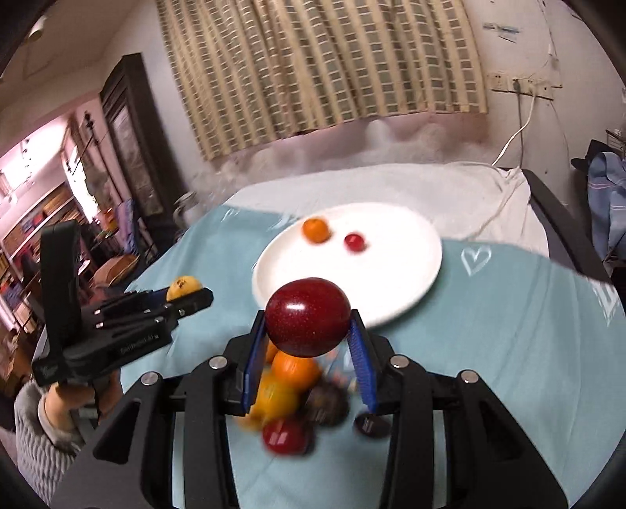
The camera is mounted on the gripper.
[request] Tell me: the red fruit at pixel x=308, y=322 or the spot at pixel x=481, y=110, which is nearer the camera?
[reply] red fruit at pixel x=308, y=322
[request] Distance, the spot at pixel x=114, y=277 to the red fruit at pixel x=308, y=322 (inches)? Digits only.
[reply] 79.9
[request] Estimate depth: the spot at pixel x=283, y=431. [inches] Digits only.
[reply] 6.0
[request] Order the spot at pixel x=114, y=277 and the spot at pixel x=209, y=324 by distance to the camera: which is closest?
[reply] spot at pixel x=209, y=324
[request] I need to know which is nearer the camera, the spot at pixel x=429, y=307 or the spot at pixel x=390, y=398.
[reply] spot at pixel x=390, y=398
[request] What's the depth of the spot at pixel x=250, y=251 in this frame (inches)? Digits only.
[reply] 17.4
